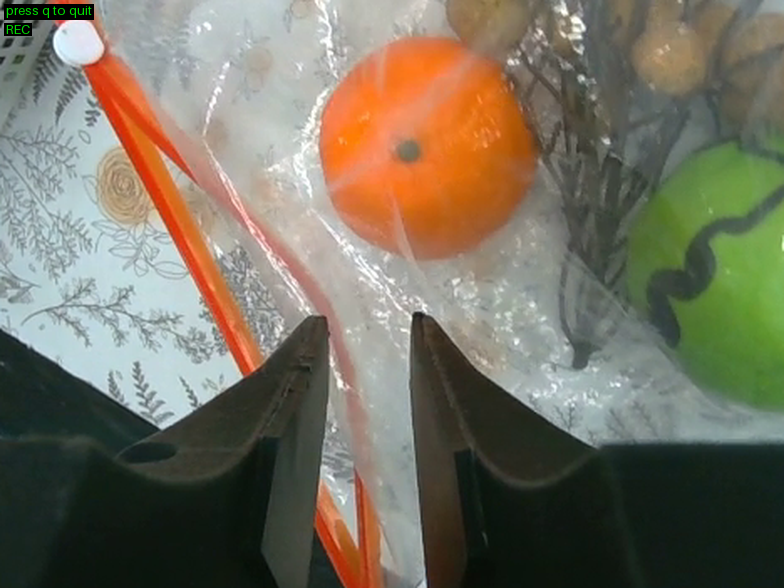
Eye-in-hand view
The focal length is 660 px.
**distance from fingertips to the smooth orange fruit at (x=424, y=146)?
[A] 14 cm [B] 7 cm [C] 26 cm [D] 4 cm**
B

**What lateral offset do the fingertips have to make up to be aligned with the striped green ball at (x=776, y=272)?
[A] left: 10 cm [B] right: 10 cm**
B

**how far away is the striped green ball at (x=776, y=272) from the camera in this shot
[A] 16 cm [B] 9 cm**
A

